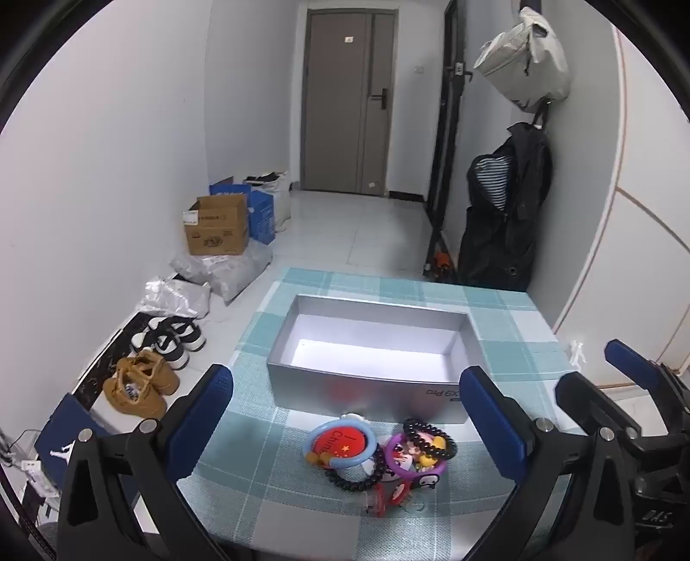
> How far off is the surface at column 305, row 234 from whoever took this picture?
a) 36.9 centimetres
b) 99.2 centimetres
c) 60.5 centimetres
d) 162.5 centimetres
d
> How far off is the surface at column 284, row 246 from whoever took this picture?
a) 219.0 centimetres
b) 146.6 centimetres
b
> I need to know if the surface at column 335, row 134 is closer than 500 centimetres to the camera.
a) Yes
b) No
a
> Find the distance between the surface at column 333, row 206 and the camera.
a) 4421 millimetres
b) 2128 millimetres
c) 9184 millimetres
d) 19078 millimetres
b
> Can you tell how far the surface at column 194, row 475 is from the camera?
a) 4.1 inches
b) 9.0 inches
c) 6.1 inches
c
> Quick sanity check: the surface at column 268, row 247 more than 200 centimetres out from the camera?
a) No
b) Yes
a
